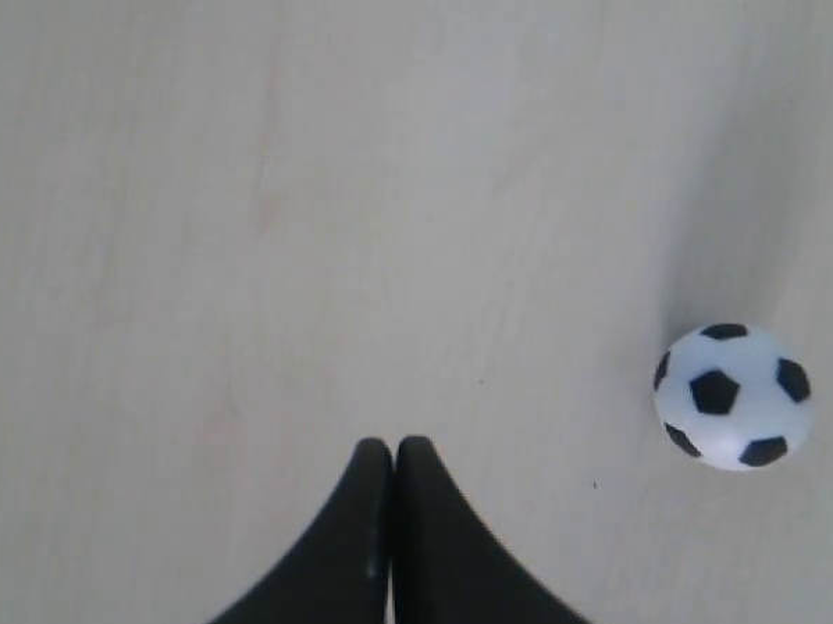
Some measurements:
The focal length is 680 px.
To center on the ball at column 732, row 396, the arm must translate right.
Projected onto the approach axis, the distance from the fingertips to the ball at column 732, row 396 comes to 0.036 m.
